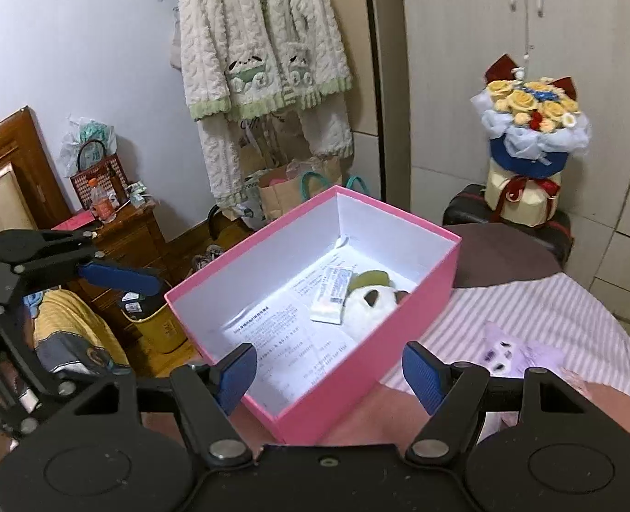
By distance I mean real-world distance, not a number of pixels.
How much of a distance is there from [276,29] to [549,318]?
3.412 feet

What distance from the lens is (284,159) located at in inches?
62.21

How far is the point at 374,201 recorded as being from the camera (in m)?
0.448

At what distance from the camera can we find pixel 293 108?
42.09 inches

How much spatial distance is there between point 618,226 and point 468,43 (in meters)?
0.670

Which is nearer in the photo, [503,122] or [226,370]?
[226,370]

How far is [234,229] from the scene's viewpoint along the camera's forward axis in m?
1.862

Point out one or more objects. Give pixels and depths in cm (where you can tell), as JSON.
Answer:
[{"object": "dark suitcase", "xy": [467, 209], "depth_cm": 84.4}, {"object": "purple plush", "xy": [508, 352], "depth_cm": 32.0}, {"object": "flower bouquet", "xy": [531, 140], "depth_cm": 54.7}, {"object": "green soft ball", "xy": [370, 279]}, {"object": "pink box", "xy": [430, 297], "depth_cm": 36.5}, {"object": "small packet", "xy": [332, 289], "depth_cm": 45.4}]

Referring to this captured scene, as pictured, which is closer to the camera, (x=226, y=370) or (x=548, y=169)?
(x=226, y=370)

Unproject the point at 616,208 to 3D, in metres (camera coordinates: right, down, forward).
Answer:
(0.840, -0.146, 0.680)

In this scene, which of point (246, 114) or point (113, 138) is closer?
point (246, 114)

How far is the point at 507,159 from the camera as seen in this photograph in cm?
63.8

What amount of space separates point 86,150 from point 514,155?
141.2 cm

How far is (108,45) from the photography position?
40.77 inches

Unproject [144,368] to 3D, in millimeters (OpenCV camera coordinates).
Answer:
(-685, 439, 1195)

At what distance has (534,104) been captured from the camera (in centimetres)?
53.8

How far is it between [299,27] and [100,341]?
3.949 feet

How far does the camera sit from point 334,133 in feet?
4.167
